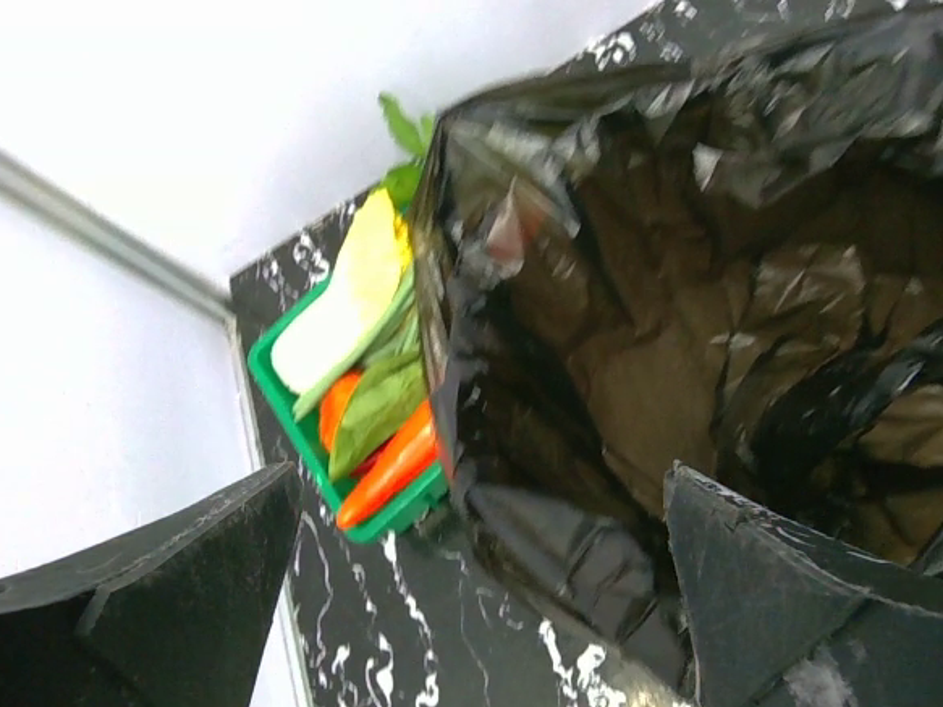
**Question:** Tool tip moves 120 mm along its heading. Still short of the bag at pixel x=693, y=292 afterwards?
**Answer:** Yes.

